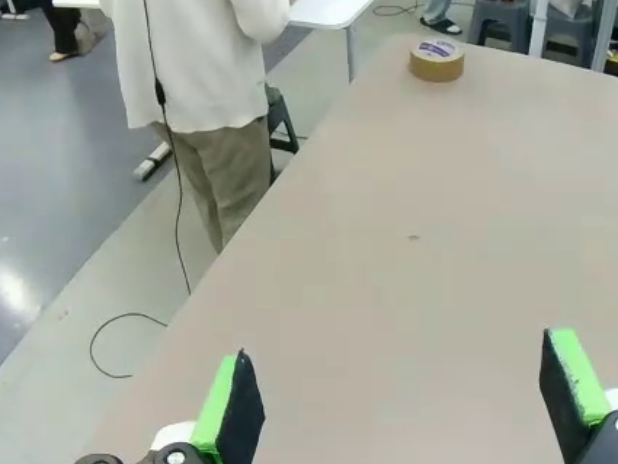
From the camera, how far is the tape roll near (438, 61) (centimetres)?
99 centimetres
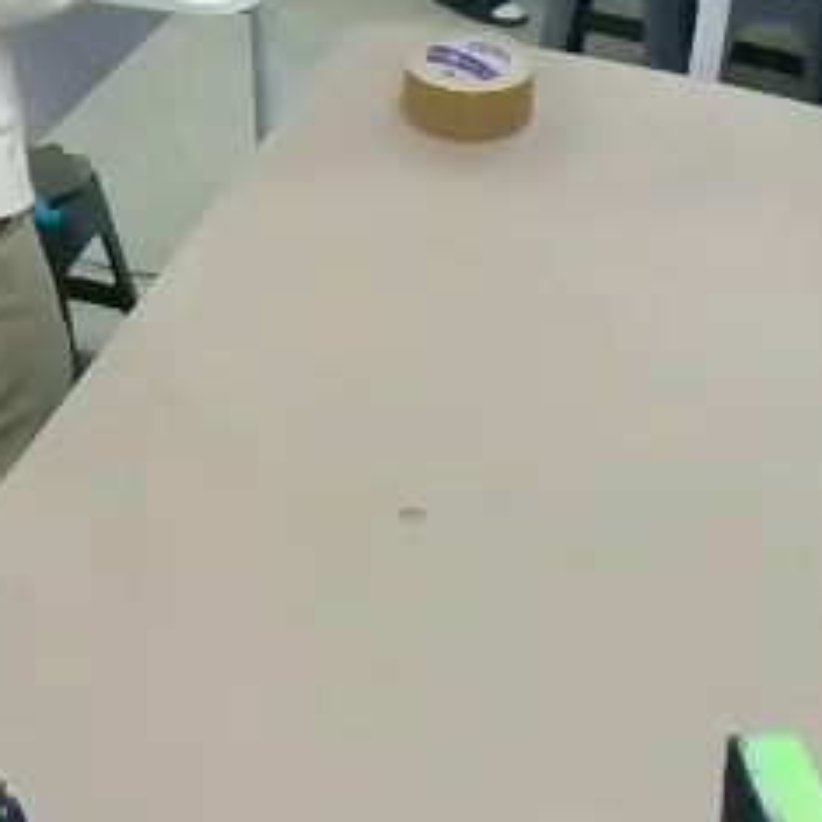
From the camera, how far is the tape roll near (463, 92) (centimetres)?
99 centimetres
